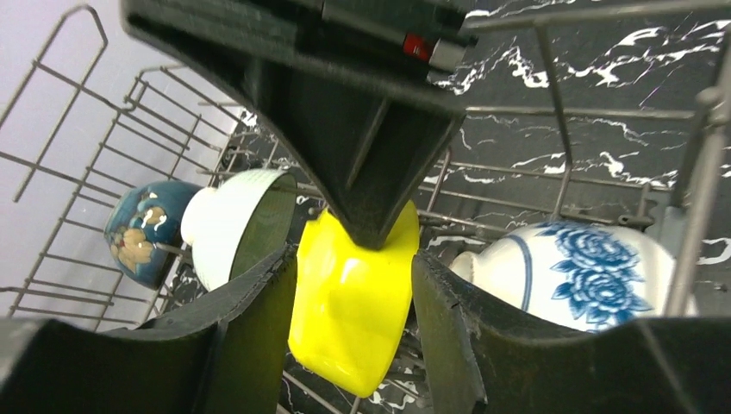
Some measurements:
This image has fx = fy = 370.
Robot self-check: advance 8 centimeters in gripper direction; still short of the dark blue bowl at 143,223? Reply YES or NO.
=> YES
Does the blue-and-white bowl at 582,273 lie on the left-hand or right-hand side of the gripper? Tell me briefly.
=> For alignment with the blue-and-white bowl at 582,273, the direction of travel is right.
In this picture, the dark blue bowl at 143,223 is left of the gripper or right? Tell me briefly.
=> In this image, the dark blue bowl at 143,223 sits on the gripper's left.
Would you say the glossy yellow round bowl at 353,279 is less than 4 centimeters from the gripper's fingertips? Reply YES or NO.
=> YES
